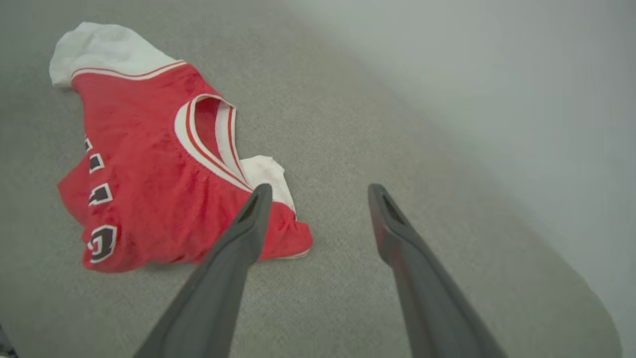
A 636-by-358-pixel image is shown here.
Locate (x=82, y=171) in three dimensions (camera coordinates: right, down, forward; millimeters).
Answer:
(-190, -4, 189)

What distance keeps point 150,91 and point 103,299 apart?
20.8cm

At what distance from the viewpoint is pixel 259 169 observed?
0.261m

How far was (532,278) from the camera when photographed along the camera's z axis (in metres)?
0.300

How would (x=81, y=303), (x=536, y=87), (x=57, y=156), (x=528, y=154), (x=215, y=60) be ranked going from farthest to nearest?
(x=528, y=154), (x=536, y=87), (x=215, y=60), (x=57, y=156), (x=81, y=303)

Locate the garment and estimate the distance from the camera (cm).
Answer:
(149, 188), 17.8 cm

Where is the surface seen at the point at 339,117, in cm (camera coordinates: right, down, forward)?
(3.1, -8.1, 33.0)

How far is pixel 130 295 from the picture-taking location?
0.677 ft

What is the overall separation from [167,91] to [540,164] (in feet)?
2.018

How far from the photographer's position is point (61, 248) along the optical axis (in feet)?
0.691

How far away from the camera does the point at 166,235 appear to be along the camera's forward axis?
17.4 centimetres

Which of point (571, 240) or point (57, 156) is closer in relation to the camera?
point (57, 156)

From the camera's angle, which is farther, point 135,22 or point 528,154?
point 528,154

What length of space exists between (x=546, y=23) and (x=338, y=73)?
12.03 inches

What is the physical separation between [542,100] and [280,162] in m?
0.438

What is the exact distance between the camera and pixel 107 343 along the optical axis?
19.2 cm

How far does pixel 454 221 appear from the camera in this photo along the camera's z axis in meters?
0.303

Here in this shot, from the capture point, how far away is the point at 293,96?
0.327 m
